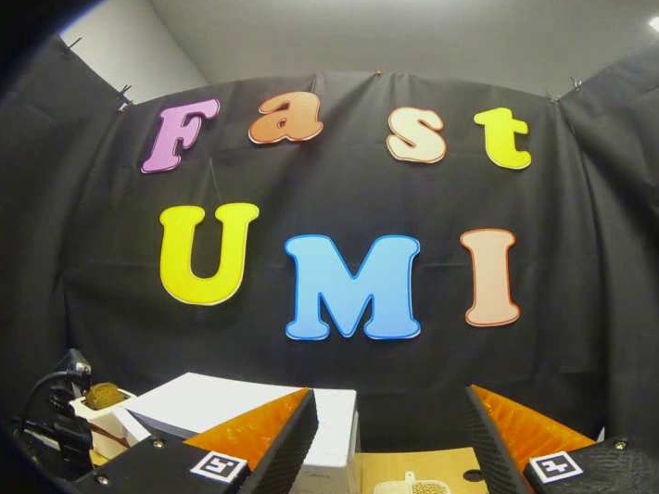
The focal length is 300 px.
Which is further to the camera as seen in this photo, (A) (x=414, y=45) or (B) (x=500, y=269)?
(A) (x=414, y=45)

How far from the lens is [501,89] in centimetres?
83.7

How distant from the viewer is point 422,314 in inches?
27.44

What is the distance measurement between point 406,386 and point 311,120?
897 millimetres

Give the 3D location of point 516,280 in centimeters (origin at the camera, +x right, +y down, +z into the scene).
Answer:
(50.5, 9.8, 68.4)

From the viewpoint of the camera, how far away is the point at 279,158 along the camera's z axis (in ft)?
2.674

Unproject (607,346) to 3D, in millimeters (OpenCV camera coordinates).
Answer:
(683, 278, 450)

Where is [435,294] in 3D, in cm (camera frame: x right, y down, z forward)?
(26.5, 13.5, 70.4)

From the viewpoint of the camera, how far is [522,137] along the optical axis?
2.547 feet

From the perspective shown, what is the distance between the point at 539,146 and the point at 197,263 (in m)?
1.144

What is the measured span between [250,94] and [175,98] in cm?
33.1

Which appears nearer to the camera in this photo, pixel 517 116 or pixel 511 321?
pixel 511 321

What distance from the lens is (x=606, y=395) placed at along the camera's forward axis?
1.278ft

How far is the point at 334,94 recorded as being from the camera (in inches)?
34.07

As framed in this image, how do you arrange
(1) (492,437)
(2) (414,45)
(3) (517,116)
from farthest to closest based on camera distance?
1. (2) (414,45)
2. (3) (517,116)
3. (1) (492,437)

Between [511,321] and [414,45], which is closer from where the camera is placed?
[511,321]

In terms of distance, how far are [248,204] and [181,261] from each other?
26.6 centimetres

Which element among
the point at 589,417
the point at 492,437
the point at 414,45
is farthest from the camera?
the point at 414,45

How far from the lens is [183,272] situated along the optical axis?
760mm

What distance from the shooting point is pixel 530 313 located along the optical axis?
2.158 ft

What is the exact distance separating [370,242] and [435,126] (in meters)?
0.472

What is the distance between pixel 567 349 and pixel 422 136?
32.87 inches

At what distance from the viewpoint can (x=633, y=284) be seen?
42.5cm
